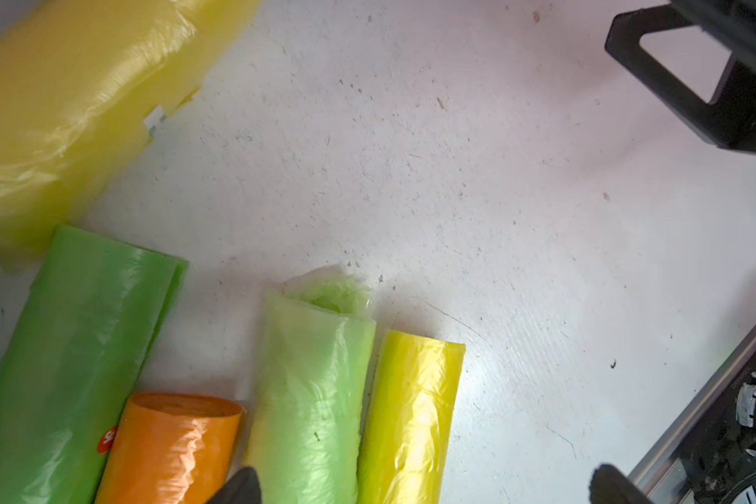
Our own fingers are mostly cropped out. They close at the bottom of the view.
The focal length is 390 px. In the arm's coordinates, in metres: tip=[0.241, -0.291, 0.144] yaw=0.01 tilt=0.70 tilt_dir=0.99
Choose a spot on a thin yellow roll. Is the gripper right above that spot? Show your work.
Thin yellow roll: at (404, 409)
Going straight down, the gripper lands at: (341, 414)
Offset right in the image ≈ 0.033 m
Offset up in the image ≈ -0.004 m
Image right, in the arm's axes = (cos(yaw), sin(yaw)) = (cos(0.01), sin(0.01)) = (1.000, 0.010)
Image up, in the arm's axes = (-sin(yaw), cos(yaw)) = (-0.010, 1.000)
Move = offset right × image right + offset up × image up = 0.033 × (1.000, 0.010) + (-0.004) × (-0.010, 1.000) = (0.033, -0.004) m
Target = tip + move = (0.241, -0.291) + (0.033, -0.004) = (0.274, -0.295) m
Length of the move = √(0.033² + (-0.004)²) = 0.033 m
Lined up (within 0.02 m)? 0.033 ≥ 0.02, so no
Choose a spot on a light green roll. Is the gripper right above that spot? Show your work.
Light green roll: at (307, 423)
Going straight down, the gripper lands at: (341, 414)
Offset right in the image ≈ -0.014 m
Offset up in the image ≈ -0.002 m
Image right, in the arm's axes = (cos(yaw), sin(yaw)) = (cos(0.01), sin(0.01)) = (1.000, 0.010)
Image up, in the arm's axes = (-sin(yaw), cos(yaw)) = (-0.010, 1.000)
Move = offset right × image right + offset up × image up = -0.014 × (1.000, 0.010) + (-0.002) × (-0.010, 1.000) = (-0.014, -0.002) m
Target = tip + move = (0.241, -0.291) + (-0.014, -0.002) = (0.227, -0.293) m
Length of the move = √((-0.014)² + (-0.002)²) = 0.014 m
Lined up (within 0.02 m)? 0.014 < 0.02, so yes
